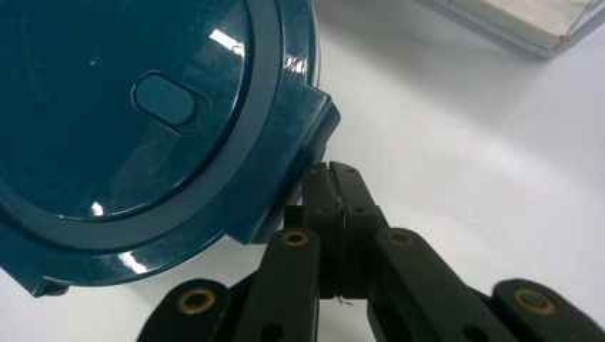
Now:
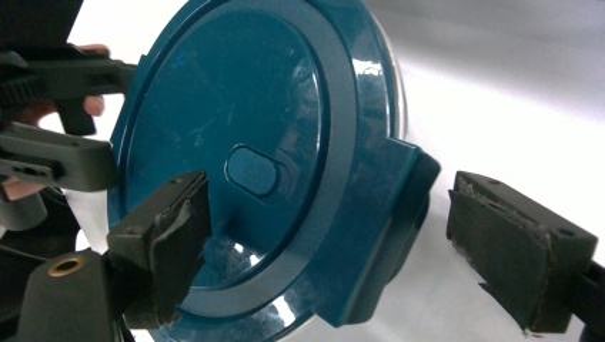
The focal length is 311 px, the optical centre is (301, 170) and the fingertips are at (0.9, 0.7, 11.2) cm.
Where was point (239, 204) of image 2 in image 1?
[146, 132]
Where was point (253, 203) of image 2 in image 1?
[164, 131]
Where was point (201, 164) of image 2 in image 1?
[99, 85]
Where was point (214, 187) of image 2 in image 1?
[114, 110]
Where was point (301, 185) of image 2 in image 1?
[220, 118]
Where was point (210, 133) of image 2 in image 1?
[113, 54]
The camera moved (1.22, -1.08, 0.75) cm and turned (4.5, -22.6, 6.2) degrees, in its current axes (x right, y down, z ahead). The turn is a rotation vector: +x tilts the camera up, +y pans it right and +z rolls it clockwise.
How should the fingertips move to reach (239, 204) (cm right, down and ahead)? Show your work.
In image 1: (146, 132)
Lens distortion: small
Corrected for the turn = (146, 132) rotated by (-4.5, 22.6, -6.2) degrees = (279, 168)
Disparity in x = 279 − 239 = 40 px
Pixels from centre = 279 − 301 = -22 px
Depth = (focal length × move right − pixels from centre × move ahead) / disparity = (311 × 1.22 − (-22) × 0.75) / 40 = (379.42 − (-16.5)) / 40 = 395.92 / 40 = 9.9 cm
Right of the camera = (x − centre x) × depth / focal length = (239 − 301) × 9.9 / 311 = -2.0 cm
Down from the camera = (y − centre y) × depth / focal length = (204 − 170) × 9.9 / 311 = 1.1 cm
Offset = (right, down, depth) − fingertips = (-2.0, 1.1, 9.9) − (0.9, 0.7, 11.2) = (-2.9, 0.4, -1.3) cm
Would the fingertips close on that exact spot? maybe
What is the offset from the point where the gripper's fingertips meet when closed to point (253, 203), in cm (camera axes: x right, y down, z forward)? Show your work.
In image 1: (164, 131)
Lens distortion: small
Corrected for the turn = (164, 131) rotated by (-4.5, 22.6, -6.2) degrees = (293, 165)
Disparity in x = 293 − 253 = 40 px
Pixels from centre = 293 − 301 = -8 px
Depth = (focal length × move right − pixels from centre × move ahead) / disparity = (311 × 1.22 − (-8) × 0.75) / 40 = (379.42 − (-6)) / 40 = 385.42 / 40 = 9.6 cm
Right of the camera = (x − centre x) × depth / focal length = (253 − 301) × 9.6 / 311 = -1.5 cm
Down from the camera = (y − centre y) × depth / focal length = (203 − 170) × 9.6 / 311 = 1.0 cm
Offset = (right, down, depth) − fingertips = (-1.5, 1.0, 9.6) − (0.9, 0.7, 11.2) = (-2.4, 0.3, -1.6) cm
Would the fingertips close on that exact spot? maybe
